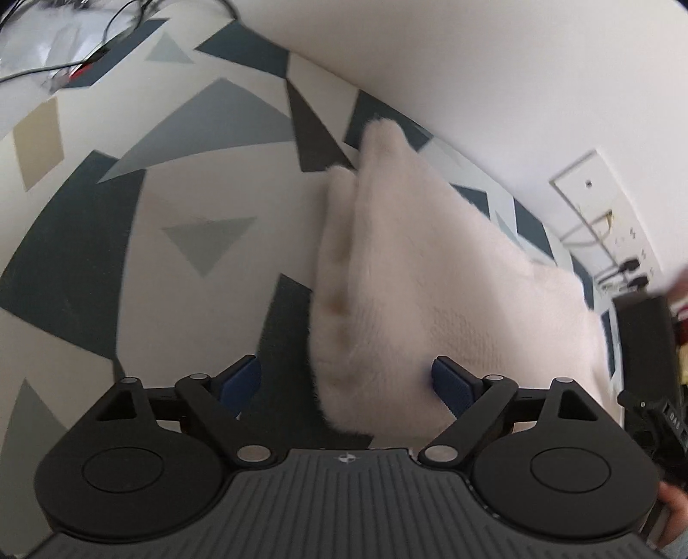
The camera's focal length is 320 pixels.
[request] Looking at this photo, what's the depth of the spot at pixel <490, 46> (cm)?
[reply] 25.3 cm
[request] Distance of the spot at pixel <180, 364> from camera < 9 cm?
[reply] No
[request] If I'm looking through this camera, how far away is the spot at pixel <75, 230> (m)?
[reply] 0.148 m
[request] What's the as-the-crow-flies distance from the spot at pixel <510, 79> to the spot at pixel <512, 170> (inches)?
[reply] 5.6 in
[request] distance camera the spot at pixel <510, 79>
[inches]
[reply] 11.0 in
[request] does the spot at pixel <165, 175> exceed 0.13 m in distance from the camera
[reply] Yes
